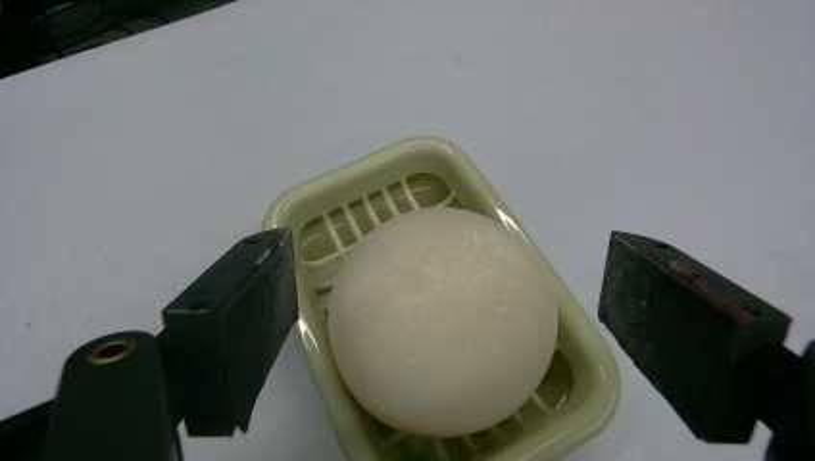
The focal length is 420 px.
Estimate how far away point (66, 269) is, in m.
0.181
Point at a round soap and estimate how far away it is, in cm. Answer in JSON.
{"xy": [443, 306], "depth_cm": 11.3}
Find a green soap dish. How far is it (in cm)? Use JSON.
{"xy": [419, 173], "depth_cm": 17.2}
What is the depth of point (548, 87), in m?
0.222
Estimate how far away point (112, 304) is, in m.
0.173
